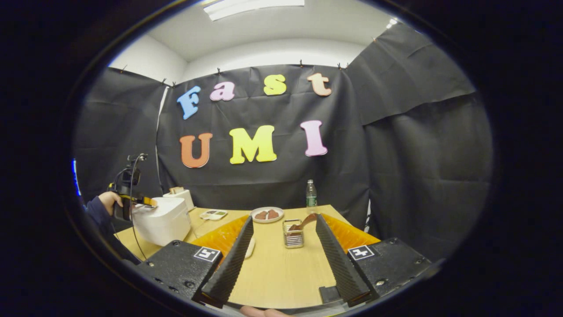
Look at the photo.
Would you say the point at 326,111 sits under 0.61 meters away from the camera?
No.
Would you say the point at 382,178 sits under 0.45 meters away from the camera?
No.
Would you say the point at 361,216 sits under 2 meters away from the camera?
Yes.
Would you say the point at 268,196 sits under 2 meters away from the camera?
Yes.
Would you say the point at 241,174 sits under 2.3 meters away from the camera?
Yes.
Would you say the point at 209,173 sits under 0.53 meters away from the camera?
No.
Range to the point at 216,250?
0.068 meters.
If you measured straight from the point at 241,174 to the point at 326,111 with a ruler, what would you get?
0.848 meters.
